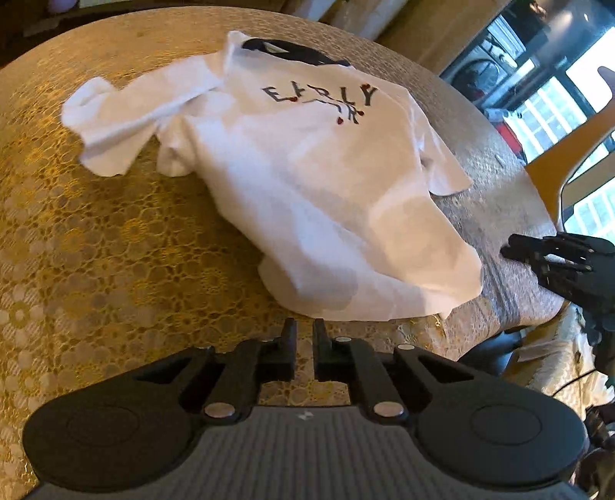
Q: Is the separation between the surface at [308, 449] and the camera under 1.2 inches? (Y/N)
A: N.
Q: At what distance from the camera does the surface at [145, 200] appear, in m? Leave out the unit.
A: 0.168
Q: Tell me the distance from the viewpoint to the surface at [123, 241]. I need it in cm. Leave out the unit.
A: 15.1
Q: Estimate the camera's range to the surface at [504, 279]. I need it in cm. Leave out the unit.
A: 31.7
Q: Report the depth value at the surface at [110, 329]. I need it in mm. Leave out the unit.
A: 129
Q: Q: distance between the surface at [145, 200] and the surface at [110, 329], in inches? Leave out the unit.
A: 3.5
